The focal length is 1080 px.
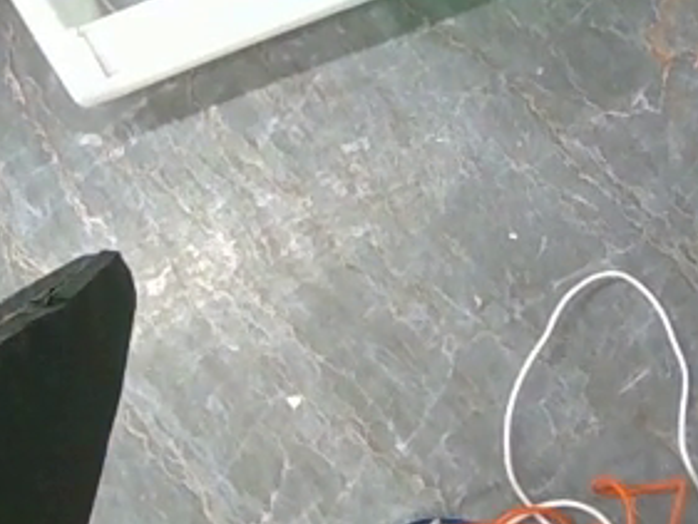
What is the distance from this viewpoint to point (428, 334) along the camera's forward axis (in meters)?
0.385

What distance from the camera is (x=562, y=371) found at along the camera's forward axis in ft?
1.231

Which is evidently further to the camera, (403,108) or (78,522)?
(403,108)

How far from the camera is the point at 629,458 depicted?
36.7 centimetres

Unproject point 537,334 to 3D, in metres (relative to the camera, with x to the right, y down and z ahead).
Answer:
(0.067, 0.025, 0.379)

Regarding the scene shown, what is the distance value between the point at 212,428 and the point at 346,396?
4.9 centimetres

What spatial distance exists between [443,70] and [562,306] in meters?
0.099

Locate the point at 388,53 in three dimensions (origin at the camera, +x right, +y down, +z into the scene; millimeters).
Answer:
(16, -80, 404)

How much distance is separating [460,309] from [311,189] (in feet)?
0.233

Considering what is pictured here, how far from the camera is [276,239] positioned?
0.400 meters

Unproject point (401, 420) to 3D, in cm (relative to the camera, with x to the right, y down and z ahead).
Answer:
(1.9, 5.5, 38.2)

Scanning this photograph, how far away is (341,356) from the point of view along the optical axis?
39.0 cm

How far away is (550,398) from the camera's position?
0.375 metres

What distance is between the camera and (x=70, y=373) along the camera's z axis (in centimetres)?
13.1

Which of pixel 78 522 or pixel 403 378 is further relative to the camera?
pixel 403 378

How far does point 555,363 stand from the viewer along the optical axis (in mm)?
376

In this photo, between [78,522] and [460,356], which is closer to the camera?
[78,522]

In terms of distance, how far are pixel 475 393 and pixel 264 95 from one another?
137 millimetres

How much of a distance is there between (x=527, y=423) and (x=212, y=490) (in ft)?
0.369

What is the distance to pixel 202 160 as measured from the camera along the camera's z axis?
1.346 ft

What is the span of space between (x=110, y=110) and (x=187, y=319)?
0.288ft
